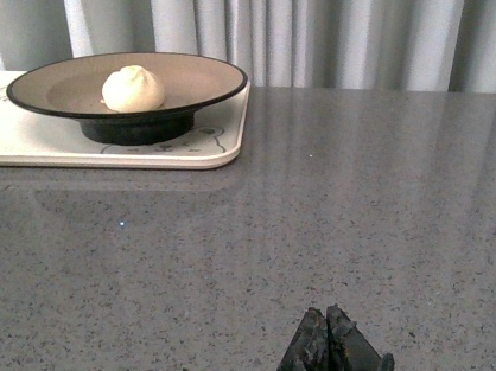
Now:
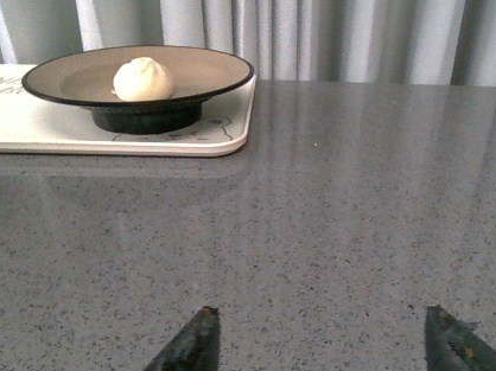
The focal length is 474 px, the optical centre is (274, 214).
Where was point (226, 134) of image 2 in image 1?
[218, 145]
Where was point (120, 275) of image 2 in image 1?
[105, 301]
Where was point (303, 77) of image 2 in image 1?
[298, 84]
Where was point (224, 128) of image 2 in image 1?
[217, 139]
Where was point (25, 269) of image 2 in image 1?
[5, 295]
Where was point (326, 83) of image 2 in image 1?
[322, 90]
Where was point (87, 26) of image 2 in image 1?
[76, 31]
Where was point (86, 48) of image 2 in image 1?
[75, 53]
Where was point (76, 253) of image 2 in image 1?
[60, 276]
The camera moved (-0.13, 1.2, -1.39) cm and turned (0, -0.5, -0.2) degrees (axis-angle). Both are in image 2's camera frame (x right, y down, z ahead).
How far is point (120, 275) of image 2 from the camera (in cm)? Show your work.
In image 1: (105, 301)
Lens distortion: small
Corrected for the turn = (105, 301) rotated by (0, 0.5, 0.2) degrees = (109, 300)
Shift in y = 300 - 275 = 25 px
Pixels from centre = 300 - 214 = 86 px
Depth = (focal length · move down - pixels from centre · move ahead) / shift = (474 · 1.2 - 86 · (-1.39)) / 25 = (568.8 - (-119.54)) / 25 = 688.34 / 25 = 27.5 cm
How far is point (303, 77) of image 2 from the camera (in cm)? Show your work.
In image 1: (298, 84)
Lens distortion: small
Corrected for the turn = (298, 84) rotated by (0, 0.5, 0.2) degrees = (303, 84)
Shift in y = 84 - 77 = 7 px, too small to triangulate
Estimated depth ≈ 67.1 cm
